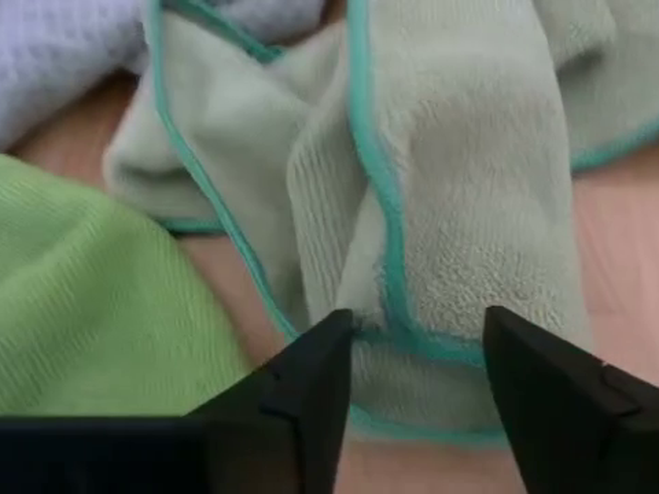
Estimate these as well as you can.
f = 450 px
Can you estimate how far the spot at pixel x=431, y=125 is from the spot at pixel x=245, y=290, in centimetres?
Close to 8.3 cm.
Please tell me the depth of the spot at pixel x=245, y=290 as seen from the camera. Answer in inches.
Around 6.1 in.
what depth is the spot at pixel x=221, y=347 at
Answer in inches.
The spot at pixel x=221, y=347 sits about 5.4 in away.
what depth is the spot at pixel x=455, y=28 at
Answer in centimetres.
Approximately 12.5 cm.
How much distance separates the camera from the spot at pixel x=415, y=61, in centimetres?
Looks like 11.8 cm.
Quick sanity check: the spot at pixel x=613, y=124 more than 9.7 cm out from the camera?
yes
